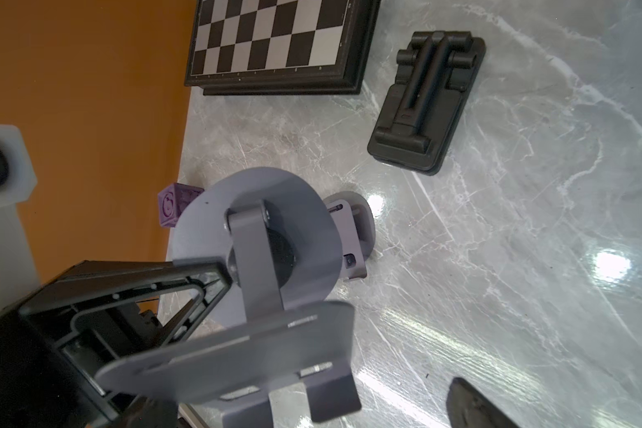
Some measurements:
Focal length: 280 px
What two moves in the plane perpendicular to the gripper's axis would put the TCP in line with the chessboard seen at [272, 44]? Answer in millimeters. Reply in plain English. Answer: Aligning the claw with the chessboard seen at [272, 44] in the end effector's frame takes 53 millimeters left and 132 millimeters up.
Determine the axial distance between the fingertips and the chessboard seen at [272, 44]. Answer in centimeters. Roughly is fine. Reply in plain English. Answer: The along-axis distance from the fingertips to the chessboard seen at [272, 44] works out to 35 centimeters.
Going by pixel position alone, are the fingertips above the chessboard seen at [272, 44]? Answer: No.
